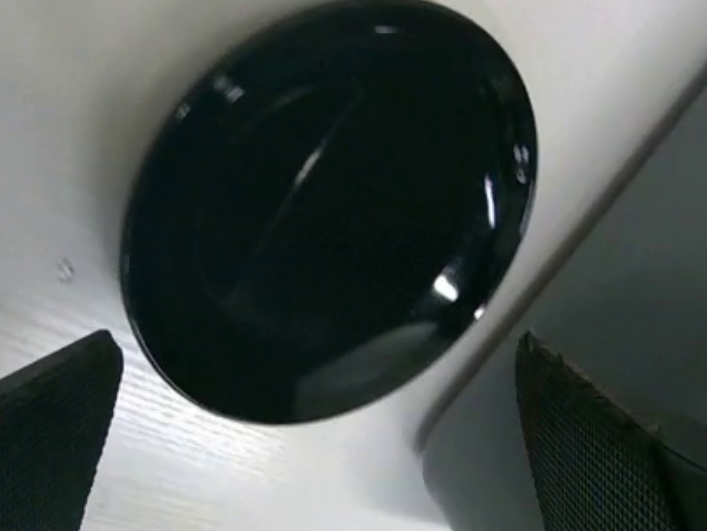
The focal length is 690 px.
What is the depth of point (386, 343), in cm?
25.6
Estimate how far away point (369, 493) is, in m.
0.324
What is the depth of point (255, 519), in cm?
29.3
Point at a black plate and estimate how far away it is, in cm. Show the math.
Location: (330, 199)
Opposite edges: (163, 374), (495, 42)
Span in the image = √((495 − 163)² + (374 − 42)²) = 470 px
True span ≈ 14.8 cm
Depth = focal length × true span ÷ span in the image = 690 × 14.8 ÷ 470 = 21.7 cm
